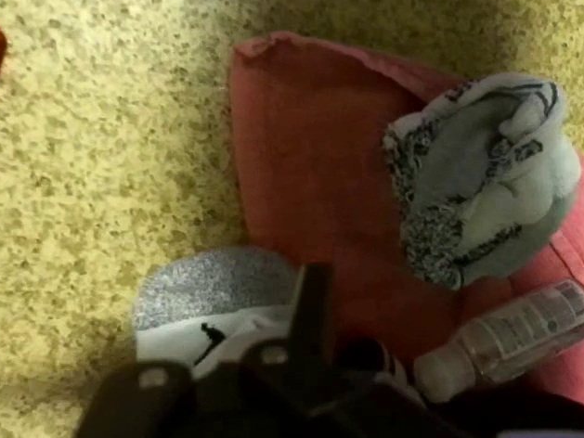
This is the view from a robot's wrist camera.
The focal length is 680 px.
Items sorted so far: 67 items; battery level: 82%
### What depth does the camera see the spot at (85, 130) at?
0.321 m

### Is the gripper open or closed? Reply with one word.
Closed

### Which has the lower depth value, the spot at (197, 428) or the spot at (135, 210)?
the spot at (197, 428)

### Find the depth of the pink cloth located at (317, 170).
0.328 m

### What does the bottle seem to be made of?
It seems to be made of clear plastic.

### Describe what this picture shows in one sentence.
A dark gripper reaches over a speckled yellowish surface where a reddish cloth, a clear bottle, a balled-up patterned sock and a grey and white sock-like item are lying.

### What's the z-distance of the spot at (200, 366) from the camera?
0.329 m

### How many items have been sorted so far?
67 items have been sorted so far.

